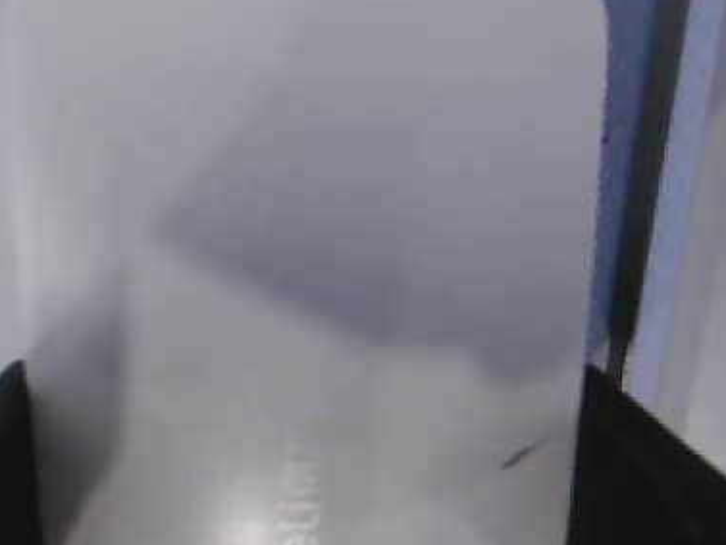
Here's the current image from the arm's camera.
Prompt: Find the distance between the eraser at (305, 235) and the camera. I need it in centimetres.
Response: ~9.5 centimetres

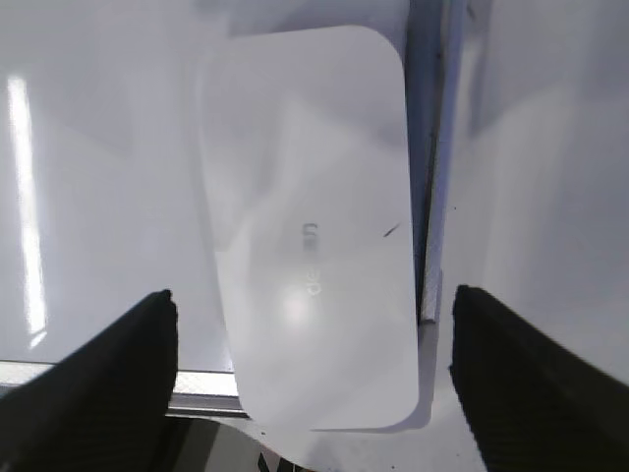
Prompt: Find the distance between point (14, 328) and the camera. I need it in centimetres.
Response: ~21.0 centimetres

